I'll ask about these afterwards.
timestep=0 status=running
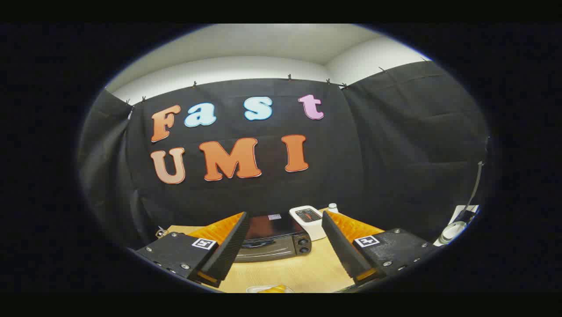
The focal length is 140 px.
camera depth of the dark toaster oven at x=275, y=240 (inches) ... 15.0
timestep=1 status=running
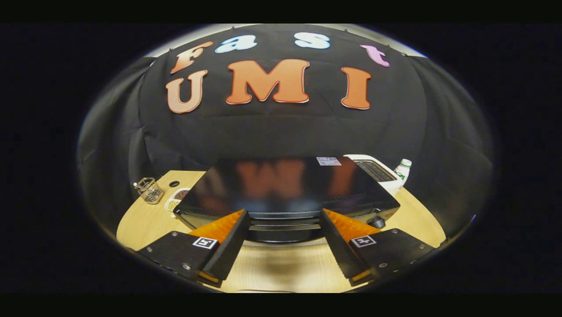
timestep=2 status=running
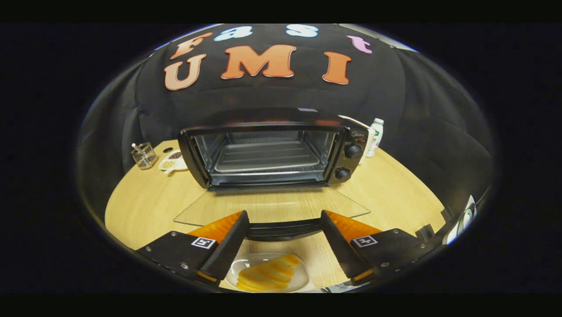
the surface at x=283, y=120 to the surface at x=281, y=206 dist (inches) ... 8.4
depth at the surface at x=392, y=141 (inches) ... 32.6
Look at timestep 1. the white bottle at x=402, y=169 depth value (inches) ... 13.6
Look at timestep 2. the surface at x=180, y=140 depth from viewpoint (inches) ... 8.0
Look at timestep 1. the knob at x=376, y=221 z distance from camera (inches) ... 7.5
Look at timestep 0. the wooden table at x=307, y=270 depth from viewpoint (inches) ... 14.9
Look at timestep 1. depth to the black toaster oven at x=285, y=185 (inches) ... 9.4
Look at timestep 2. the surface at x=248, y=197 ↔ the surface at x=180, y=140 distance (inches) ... 8.5
